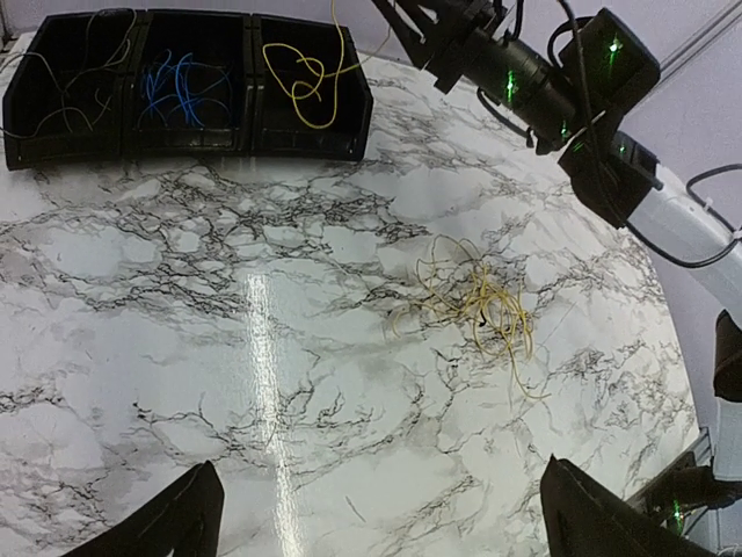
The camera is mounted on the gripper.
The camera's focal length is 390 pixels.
**If an object at the centre and the black divided tray @ (128, 109) were listed from left to right, would the black divided tray @ (128, 109) be listed after or before the centre object?**
Before

**Sorting detections by x descending, would the black divided tray @ (128, 109) come before or after an object sitting exactly at the image centre?**
After

